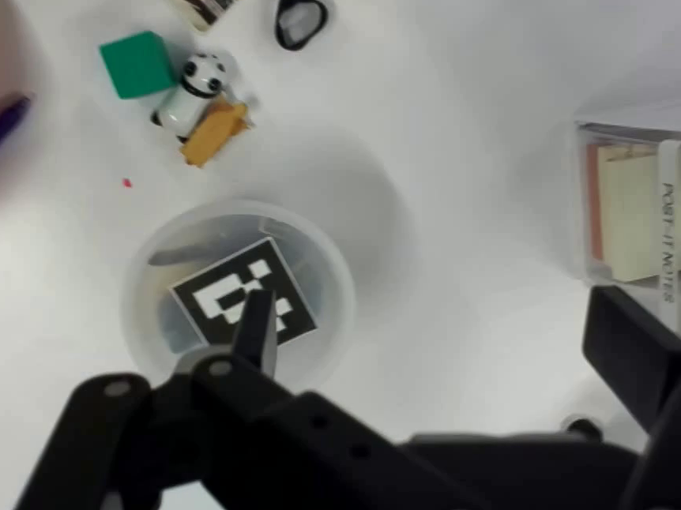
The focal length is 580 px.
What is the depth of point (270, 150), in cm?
36.2
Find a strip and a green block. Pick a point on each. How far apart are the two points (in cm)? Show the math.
Strip: pixel (668, 238), depth: about 28.1 cm
Green block: pixel (138, 66), depth: about 31.5 cm
Difference across the image: about 28.4 cm
Depth difference = 31.5 - 28.1 = 3.4 cm
Total distance = sqrt(difference across the image^2 + depth difference^2) = sqrt(28.4^2 + 3.4^2) = 28.6 cm
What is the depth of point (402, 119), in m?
0.364
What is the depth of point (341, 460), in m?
0.083
